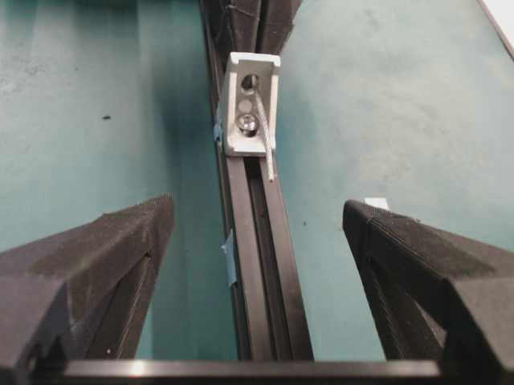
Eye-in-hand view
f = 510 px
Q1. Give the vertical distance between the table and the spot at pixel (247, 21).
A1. Its height is 6.8 cm.

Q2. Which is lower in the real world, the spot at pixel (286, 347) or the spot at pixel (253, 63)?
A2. The spot at pixel (286, 347) is lower.

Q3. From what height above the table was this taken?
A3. It's 18.4 cm up.

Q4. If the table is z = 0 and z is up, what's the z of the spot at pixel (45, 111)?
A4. It's 0.0 cm up.

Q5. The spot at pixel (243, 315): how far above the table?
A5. Its height is 3.1 cm.

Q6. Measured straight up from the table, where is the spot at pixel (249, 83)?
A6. Its height is 5.3 cm.

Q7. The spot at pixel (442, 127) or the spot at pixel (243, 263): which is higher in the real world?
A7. The spot at pixel (243, 263) is higher.

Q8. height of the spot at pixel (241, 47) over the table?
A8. Its height is 6.0 cm.

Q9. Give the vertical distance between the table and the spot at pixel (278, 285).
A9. It's 3.4 cm up.

